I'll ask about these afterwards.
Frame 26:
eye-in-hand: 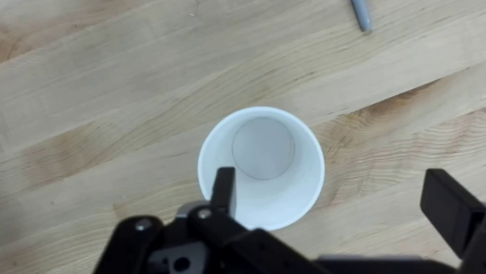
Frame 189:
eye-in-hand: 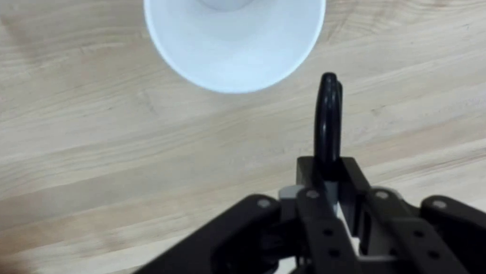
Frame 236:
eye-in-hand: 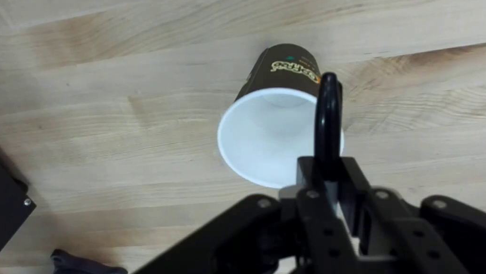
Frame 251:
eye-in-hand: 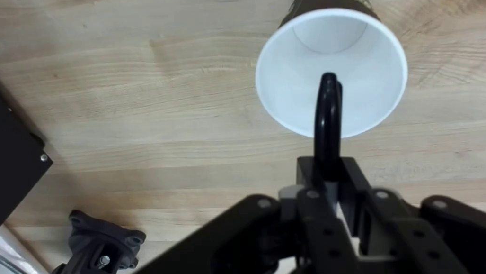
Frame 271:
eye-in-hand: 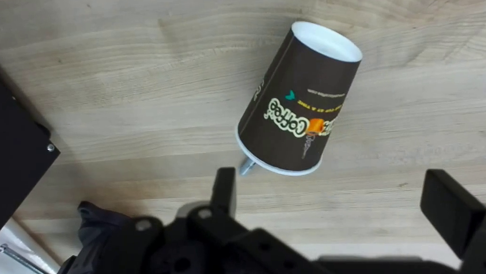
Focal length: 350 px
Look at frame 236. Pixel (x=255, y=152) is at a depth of 0.29 meters.
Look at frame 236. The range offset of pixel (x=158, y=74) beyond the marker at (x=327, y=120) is 0.19 meters.
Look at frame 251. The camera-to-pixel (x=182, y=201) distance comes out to 0.50 meters.
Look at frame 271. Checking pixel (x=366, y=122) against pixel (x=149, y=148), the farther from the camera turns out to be pixel (x=149, y=148).
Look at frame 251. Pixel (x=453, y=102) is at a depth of 0.31 meters.
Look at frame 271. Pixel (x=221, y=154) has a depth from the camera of 0.43 meters.
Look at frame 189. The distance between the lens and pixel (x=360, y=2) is 0.28 meters.
